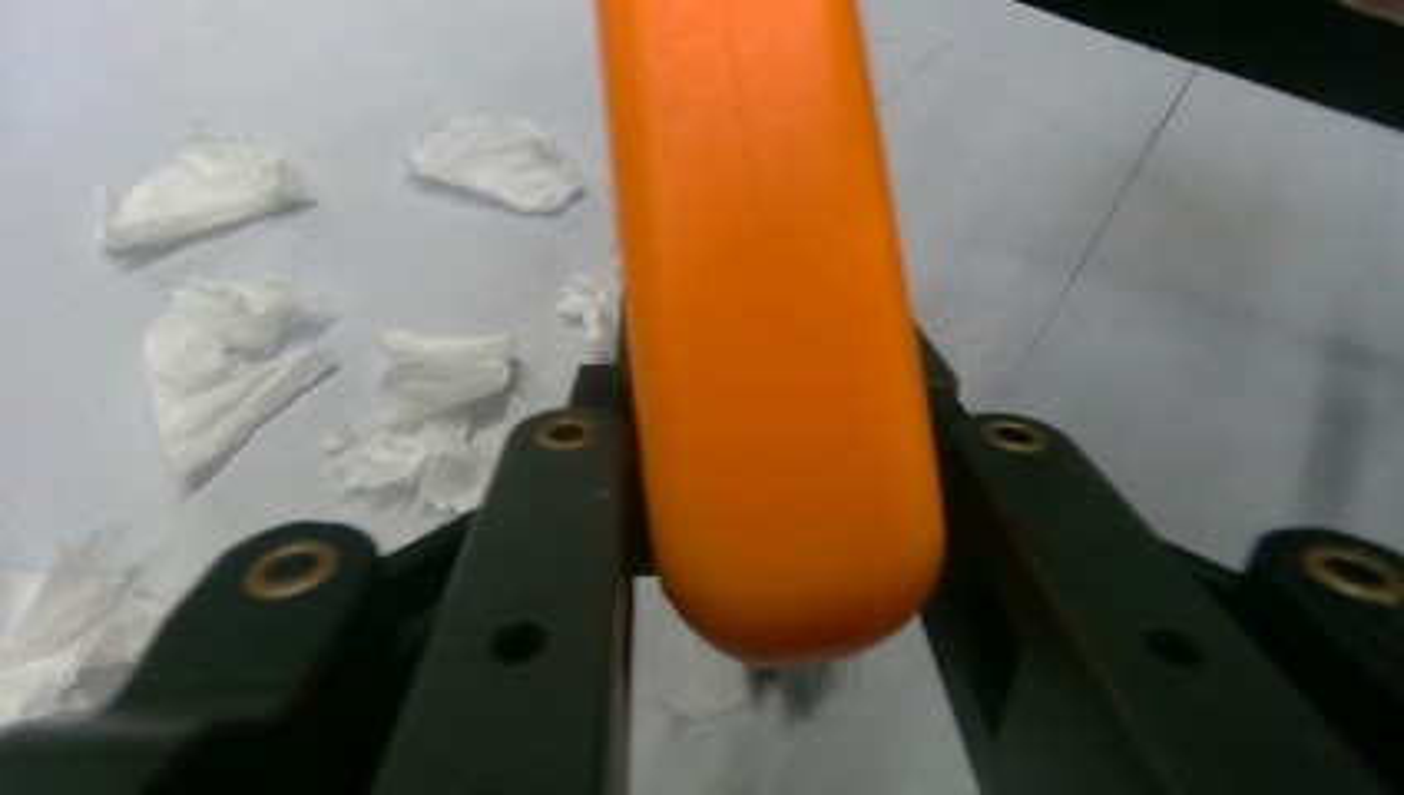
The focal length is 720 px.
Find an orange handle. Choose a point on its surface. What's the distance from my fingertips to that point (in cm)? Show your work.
Where the fingertips would meet: pixel (734, 366), depth ~ 10.8 cm
Orange handle: pixel (796, 521), depth ~ 7.2 cm
Ahead = object depth - fingertip depth = 7.2 - 10.8 = -3.6 cm
Right of the fingertips ~ 0.5 cm
Down from the fingertips ~ 1.7 cm
Total distance = sqrt(ahead**2 + right**2 + down**2) = sqrt((-3.6)**2 + 0.5**2 + 1.7**2) = 4.0 cm
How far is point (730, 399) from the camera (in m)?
0.075
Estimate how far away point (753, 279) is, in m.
0.077
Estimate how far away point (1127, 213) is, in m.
0.251
